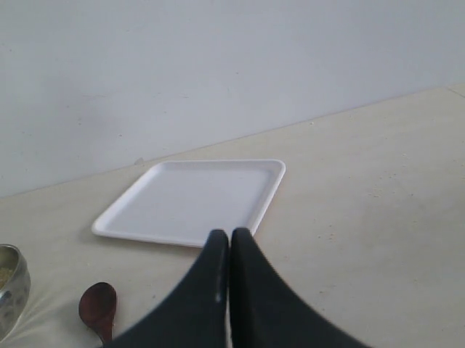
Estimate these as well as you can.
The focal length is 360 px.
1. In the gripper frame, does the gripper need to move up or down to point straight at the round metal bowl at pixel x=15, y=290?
Down
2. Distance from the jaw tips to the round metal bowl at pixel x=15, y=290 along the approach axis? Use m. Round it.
0.22 m
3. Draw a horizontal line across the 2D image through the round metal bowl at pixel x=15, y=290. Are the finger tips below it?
No
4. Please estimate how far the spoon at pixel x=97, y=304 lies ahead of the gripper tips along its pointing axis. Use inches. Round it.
8 in
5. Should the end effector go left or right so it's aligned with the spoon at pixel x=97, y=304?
Left
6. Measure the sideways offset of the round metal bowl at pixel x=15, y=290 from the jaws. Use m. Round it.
Left: 0.23 m
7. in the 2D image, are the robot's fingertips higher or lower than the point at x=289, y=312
Higher
